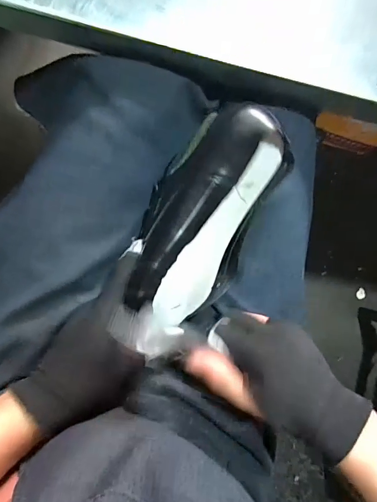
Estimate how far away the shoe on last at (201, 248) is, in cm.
33.7
